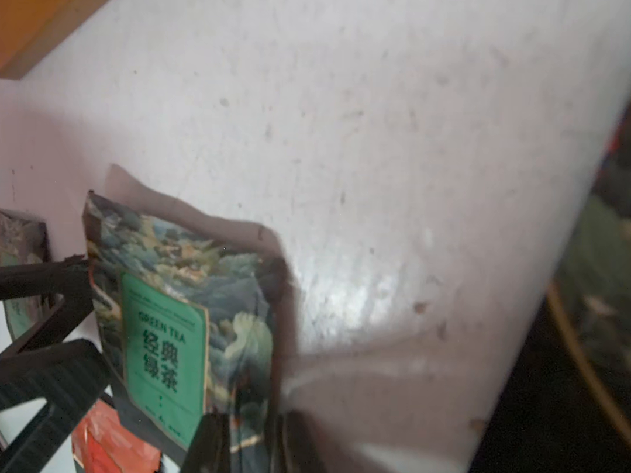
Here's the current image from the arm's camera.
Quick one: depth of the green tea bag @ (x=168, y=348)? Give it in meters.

0.114 m

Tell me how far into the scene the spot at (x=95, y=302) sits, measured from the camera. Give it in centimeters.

12.7 cm

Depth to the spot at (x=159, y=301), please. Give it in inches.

4.4 in

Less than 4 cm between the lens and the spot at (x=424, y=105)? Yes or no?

no

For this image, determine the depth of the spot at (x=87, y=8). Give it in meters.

0.108 m

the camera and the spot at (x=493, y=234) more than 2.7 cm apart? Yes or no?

yes

